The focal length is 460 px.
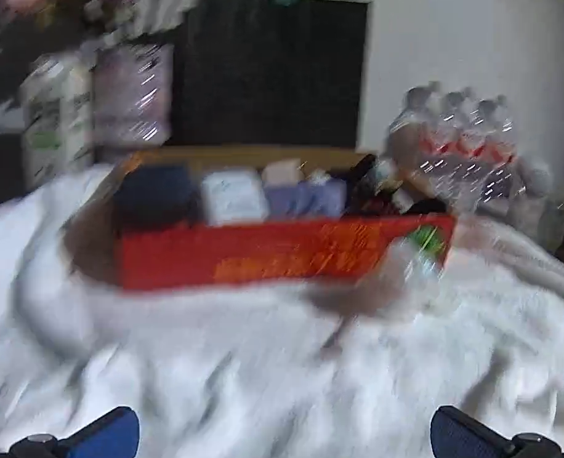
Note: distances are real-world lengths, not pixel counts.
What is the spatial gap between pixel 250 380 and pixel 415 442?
0.106m

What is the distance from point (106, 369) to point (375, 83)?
631mm

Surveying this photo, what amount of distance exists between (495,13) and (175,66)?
544 mm

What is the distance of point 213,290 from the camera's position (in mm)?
405

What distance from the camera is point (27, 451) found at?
3.06 inches

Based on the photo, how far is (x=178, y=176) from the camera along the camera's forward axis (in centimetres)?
42.0

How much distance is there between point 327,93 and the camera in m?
0.624

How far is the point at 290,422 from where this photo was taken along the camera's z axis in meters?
0.251

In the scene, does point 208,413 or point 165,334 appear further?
point 165,334

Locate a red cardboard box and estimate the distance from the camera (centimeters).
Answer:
(285, 255), 40.9 centimeters

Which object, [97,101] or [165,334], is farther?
[97,101]

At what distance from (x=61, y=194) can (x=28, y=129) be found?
185mm

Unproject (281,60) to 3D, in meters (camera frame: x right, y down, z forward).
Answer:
(-0.001, -0.238, 0.616)

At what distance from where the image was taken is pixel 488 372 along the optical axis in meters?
0.297

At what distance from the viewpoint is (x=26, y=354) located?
0.973 ft

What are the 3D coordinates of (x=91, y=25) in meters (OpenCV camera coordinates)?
(-0.264, -0.295, 0.565)

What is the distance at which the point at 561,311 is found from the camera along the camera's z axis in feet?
1.285

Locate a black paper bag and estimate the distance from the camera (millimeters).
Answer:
(273, 70), 620 millimeters

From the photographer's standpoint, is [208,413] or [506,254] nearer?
[208,413]

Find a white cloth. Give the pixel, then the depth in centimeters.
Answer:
(266, 378), 27.3 centimeters
